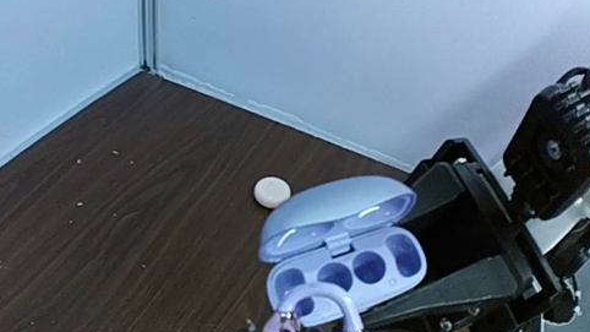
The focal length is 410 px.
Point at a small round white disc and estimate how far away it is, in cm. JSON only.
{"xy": [272, 190], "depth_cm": 55.5}
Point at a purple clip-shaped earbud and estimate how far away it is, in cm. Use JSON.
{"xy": [349, 311], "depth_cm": 10.7}
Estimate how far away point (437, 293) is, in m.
0.15
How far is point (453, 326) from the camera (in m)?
0.17
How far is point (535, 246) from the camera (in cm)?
16.2
